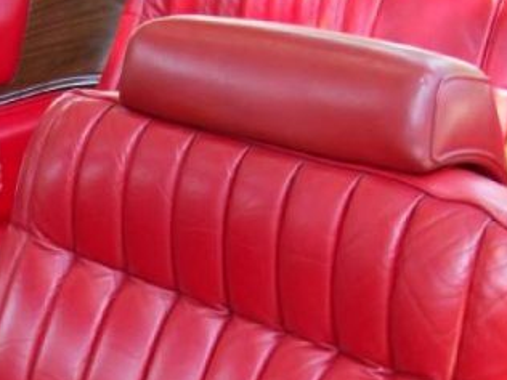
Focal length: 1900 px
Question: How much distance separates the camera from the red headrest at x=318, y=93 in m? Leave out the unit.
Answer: 1.60

